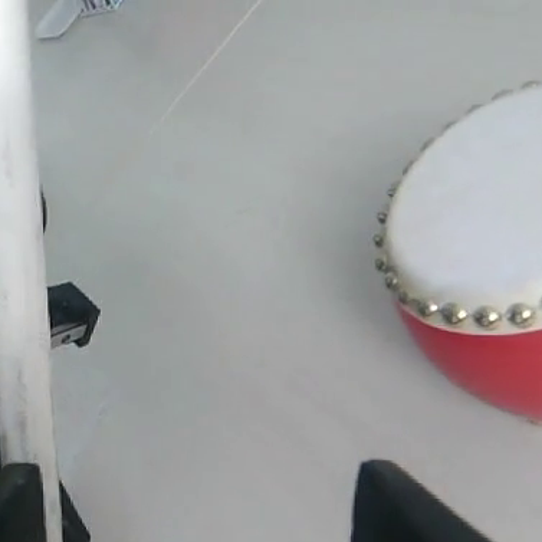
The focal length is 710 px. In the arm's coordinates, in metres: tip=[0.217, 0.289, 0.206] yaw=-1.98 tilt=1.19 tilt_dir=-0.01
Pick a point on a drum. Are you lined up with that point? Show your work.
Drum: at (532, 229)
Where the gripper would land, going straight down: right of the image
Offset right in the image ≈ 0.045 m, after correcting for the viewing angle (in raw pixels, the point is left of the landing spot)
Offset up in the image ≈ 0.130 m
Image right, in the arm's axes = (cos(yaw), sin(yaw)) = (cos(-1.98), sin(-1.98)) = (-0.398, -0.917)
Image up, in the arm's axes = (-sin(yaw), cos(yaw)) = (0.917, -0.398)
Move = offset right × image right + offset up × image up = 0.045 × (-0.398, -0.917) + 0.130 × (0.917, -0.398) = (0.101, -0.093) m
Target = tip + move = (0.217, 0.289) + (0.101, -0.093) = (0.318, 0.196) m
Distance to move = √(0.101² + (-0.093)²) = 0.137 m
Lined up (within 0.02 m)? 0.137 ≥ 0.02, so no
